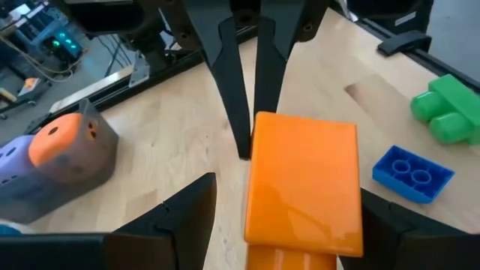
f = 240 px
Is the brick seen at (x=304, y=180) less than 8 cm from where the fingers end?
Yes.
